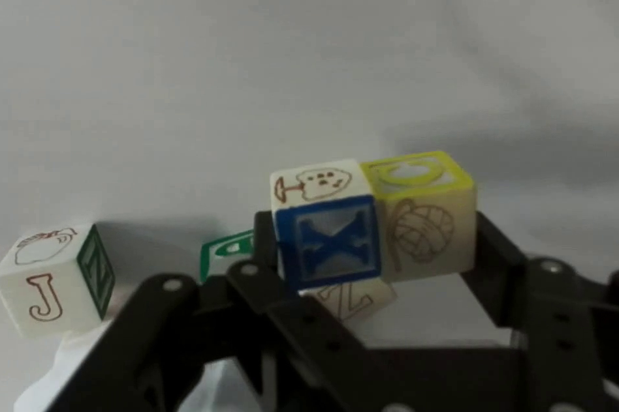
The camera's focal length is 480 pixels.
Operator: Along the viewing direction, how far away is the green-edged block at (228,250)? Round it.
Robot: Relative to the camera, the green-edged block at (228,250) sits at a depth of 20cm.
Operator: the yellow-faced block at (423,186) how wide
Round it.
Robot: Width-wise, the yellow-faced block at (423,186) comes in at 3cm.
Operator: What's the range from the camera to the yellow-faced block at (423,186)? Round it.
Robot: The yellow-faced block at (423,186) sits 14cm from the camera.
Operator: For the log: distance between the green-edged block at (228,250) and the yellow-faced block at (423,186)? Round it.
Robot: Measured in 3D, the distance from the green-edged block at (228,250) to the yellow-faced block at (423,186) is 9cm.
